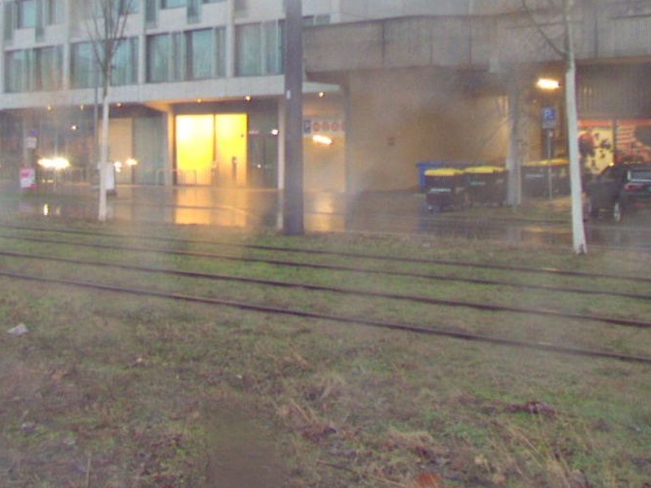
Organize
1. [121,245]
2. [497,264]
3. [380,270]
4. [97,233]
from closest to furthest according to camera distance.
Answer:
[380,270] → [497,264] → [121,245] → [97,233]

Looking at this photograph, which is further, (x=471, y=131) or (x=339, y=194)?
(x=471, y=131)

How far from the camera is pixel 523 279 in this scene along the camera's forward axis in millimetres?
11284

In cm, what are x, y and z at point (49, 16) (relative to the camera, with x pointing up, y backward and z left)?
(1215, -5134, 1527)

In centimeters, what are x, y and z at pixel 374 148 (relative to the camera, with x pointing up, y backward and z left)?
(406, -4261, -205)

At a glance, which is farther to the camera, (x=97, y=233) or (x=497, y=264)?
(x=97, y=233)

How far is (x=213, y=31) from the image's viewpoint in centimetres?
4439

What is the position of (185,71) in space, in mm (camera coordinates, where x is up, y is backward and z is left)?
(8051, -45666, 6749)

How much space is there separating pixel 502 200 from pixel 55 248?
2149 centimetres

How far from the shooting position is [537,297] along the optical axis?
961 centimetres

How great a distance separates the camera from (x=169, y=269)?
38.4 feet

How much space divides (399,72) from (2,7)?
24954 mm

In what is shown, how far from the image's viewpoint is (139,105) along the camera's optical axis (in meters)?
47.2

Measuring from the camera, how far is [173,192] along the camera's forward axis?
151ft

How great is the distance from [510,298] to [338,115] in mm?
34541

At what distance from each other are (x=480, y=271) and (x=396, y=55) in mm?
24813

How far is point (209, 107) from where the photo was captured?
1870 inches

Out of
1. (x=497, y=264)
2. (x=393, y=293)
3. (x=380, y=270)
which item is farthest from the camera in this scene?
(x=497, y=264)

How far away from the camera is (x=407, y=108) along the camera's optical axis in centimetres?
4465

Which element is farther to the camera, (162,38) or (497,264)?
(162,38)

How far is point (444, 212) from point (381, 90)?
459 inches

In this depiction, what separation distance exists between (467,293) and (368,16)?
111 ft

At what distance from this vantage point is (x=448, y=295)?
9.80m
